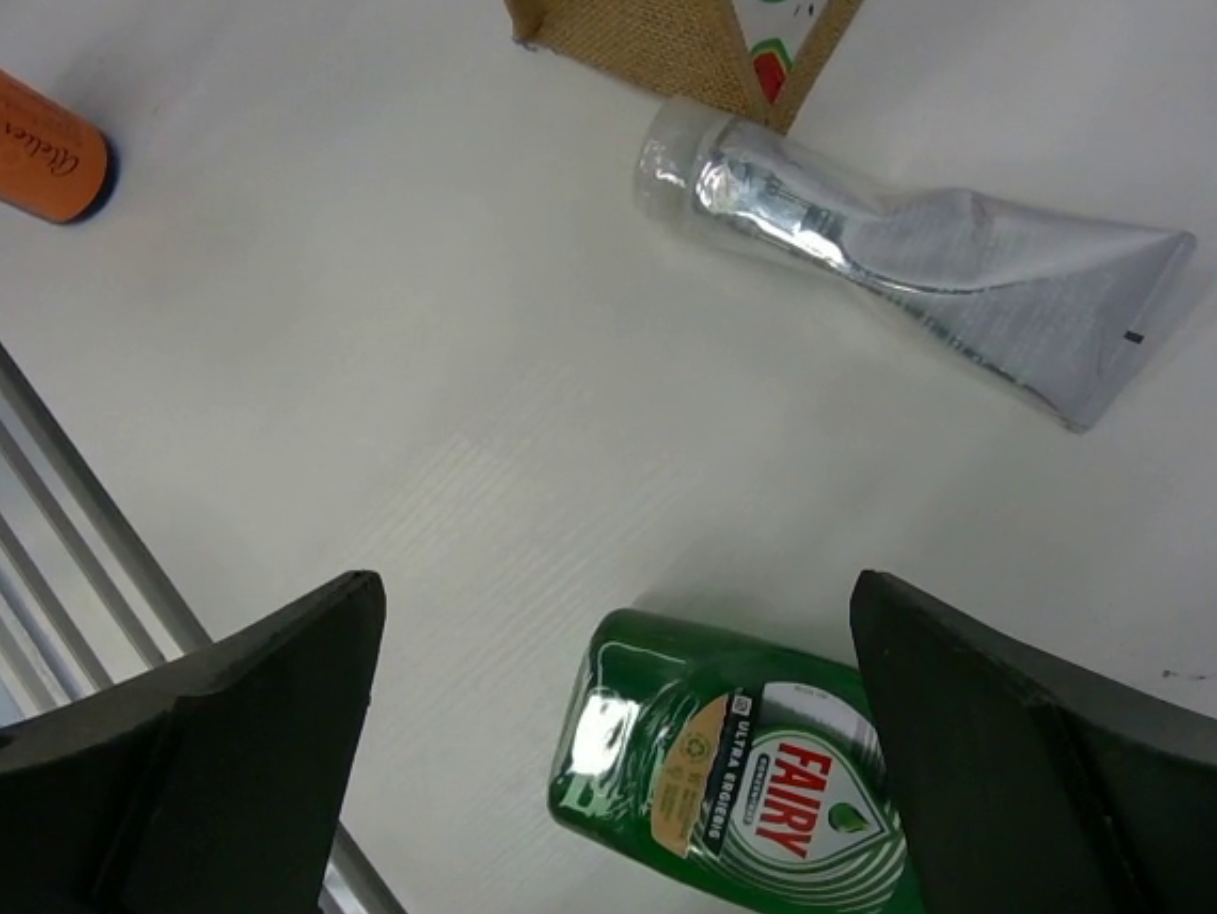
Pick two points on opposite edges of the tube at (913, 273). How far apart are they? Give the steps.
Real size ~ 19.5 cm
Edges: (637, 200), (1149, 336)
Size in pixels = sqrt((1149 - 637)**2 + (336 - 200)**2) = 530 px
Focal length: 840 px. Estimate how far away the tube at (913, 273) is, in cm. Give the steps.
Depth = focal length * real size / size in pixels = 840 * 19.5 / 530 = 30.9 cm
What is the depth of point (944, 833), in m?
0.11
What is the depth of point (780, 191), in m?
0.30
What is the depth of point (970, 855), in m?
0.10
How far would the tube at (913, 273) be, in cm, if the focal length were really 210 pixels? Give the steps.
Depth = focal length * real size / size in pixels = 210 * 19.5 / 530 = 7.7 cm
